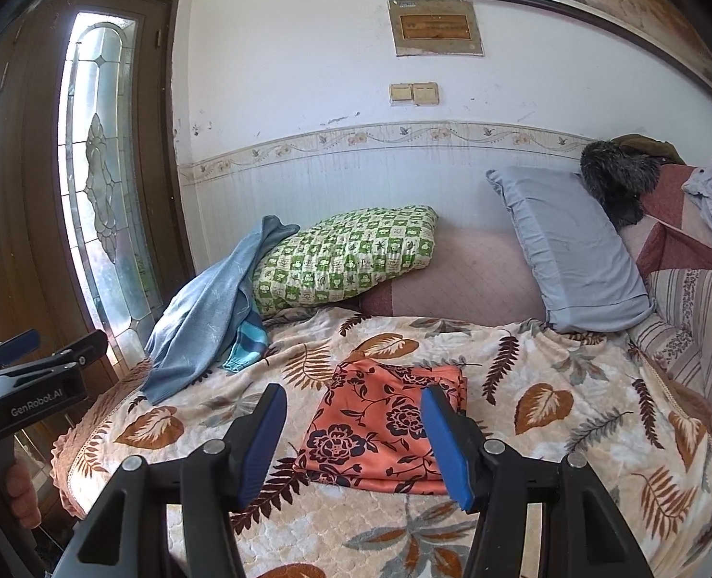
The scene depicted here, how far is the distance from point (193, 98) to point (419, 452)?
1.594m

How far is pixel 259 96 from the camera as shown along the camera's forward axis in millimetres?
999

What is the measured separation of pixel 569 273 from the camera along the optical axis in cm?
59.9

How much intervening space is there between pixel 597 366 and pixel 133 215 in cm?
157.1

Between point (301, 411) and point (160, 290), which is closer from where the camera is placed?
point (301, 411)

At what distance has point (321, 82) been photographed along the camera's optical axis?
3.076 feet

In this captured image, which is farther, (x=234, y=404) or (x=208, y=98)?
(x=208, y=98)

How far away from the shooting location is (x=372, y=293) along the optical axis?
84.0 cm

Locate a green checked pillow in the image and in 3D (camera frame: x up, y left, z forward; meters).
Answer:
(345, 255), at (0.086, 0.026, 0.767)

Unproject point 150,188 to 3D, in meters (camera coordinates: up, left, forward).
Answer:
(0.442, 0.858, 0.975)

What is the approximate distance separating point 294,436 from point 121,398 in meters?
0.449

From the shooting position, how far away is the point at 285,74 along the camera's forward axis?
3.101 ft

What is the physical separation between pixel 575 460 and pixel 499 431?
0.437 meters

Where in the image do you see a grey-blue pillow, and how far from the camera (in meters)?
(572,245), 0.633 meters

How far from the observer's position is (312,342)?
2.333 feet

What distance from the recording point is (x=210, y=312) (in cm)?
69.1

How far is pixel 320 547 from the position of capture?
250 millimetres

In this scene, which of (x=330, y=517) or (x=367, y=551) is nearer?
(x=367, y=551)

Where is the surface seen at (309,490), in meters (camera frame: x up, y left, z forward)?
(-0.276, 0.064, 0.335)

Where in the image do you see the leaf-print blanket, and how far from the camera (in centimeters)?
(561,452), 31.9 centimeters
